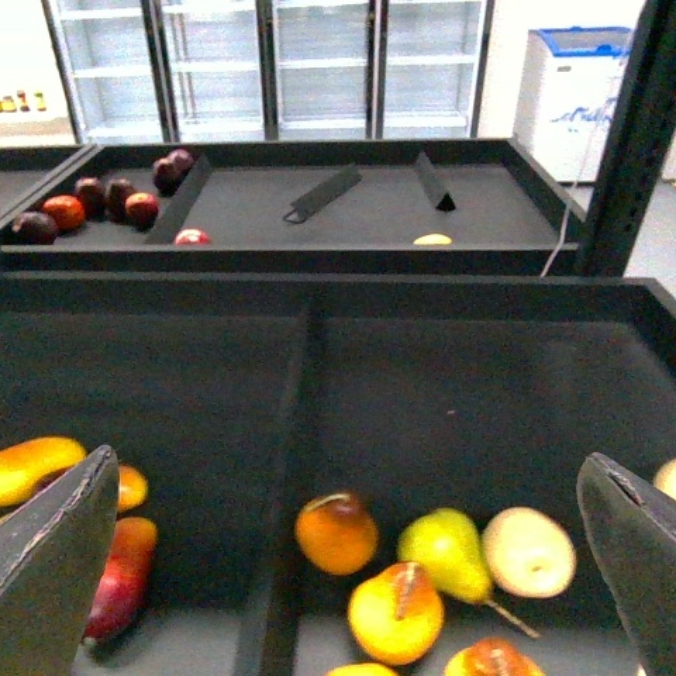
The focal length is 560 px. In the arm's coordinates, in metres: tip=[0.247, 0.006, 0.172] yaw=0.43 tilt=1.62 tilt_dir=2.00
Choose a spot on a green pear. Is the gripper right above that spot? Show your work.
Green pear: at (451, 554)
Spot straight below the gripper: below the picture
Offset right in the picture: about 0.114 m
Offset up in the picture: about 0.281 m
Picture right, in the arm's axes = (cos(yaw), sin(yaw)) = (cos(0.43), sin(0.43)) = (0.909, 0.417)
Picture up, in the arm's axes = (-sin(yaw), cos(yaw)) = (-0.417, 0.909)
Move = offset right * picture right + offset up * picture up = 0.114 * (0.909, 0.417) + 0.281 * (-0.417, 0.909) = (-0.014, 0.303) m
Target = tip + move = (0.247, 0.006) + (-0.014, 0.303) = (0.233, 0.309) m
Distance to move = sqrt((-0.014)^2 + 0.303^2) = 0.303 m
Lined up (within 0.02 m)? 0.303 >= 0.02, so no
